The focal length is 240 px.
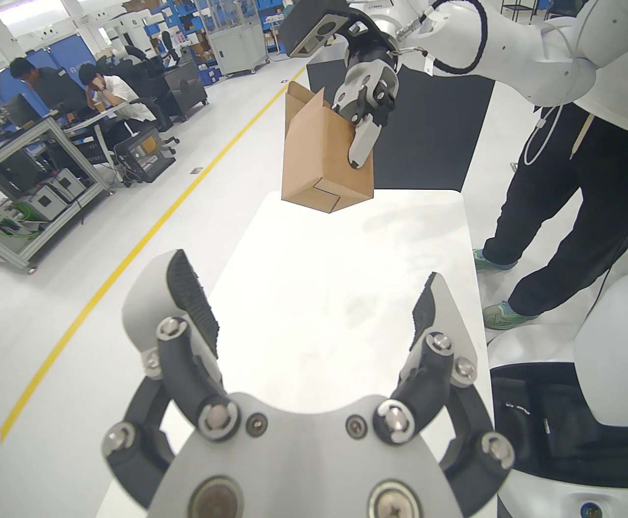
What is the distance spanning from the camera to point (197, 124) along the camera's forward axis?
11.885 ft

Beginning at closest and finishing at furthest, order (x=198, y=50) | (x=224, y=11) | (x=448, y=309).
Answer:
(x=448, y=309) < (x=224, y=11) < (x=198, y=50)

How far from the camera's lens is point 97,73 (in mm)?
2189

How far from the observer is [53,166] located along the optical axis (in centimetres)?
238.4

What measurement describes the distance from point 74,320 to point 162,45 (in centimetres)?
452.2

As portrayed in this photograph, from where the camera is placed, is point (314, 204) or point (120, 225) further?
point (120, 225)

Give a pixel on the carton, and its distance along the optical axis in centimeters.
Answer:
[321,157], 23.2 centimeters

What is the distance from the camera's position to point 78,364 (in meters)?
1.310

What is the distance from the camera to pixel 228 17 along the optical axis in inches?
176.03

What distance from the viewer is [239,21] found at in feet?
14.747

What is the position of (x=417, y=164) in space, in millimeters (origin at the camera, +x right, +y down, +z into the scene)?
(547, -483, 1141)

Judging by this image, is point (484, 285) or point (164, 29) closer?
point (484, 285)

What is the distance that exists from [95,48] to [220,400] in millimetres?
6658

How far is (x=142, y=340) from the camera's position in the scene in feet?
0.264

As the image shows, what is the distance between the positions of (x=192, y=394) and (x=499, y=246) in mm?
1368

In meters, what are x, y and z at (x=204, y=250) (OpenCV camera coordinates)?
(-0.743, -0.085, 1.706)

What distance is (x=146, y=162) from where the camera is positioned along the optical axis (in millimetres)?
2566

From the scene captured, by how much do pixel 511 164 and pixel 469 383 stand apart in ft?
7.633
